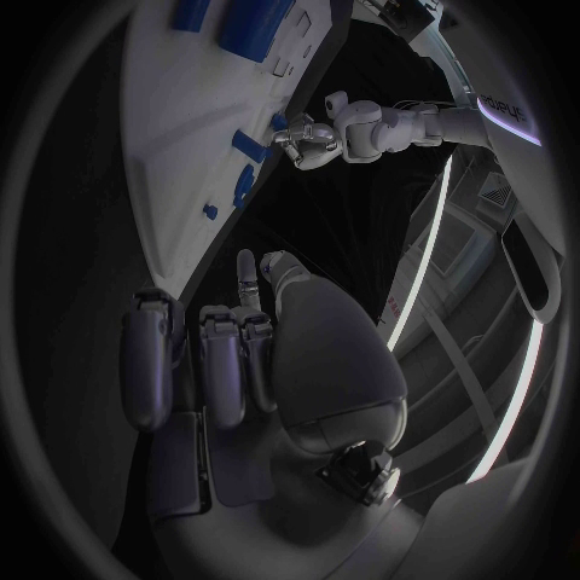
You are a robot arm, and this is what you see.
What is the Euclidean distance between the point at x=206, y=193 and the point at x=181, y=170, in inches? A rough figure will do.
3

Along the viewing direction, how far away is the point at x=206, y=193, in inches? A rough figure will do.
6

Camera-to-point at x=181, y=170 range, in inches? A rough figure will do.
3

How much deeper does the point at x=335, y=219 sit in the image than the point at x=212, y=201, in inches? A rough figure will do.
25

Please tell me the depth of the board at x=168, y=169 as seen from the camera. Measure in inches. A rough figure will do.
3

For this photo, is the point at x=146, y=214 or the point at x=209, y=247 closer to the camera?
point at x=146, y=214

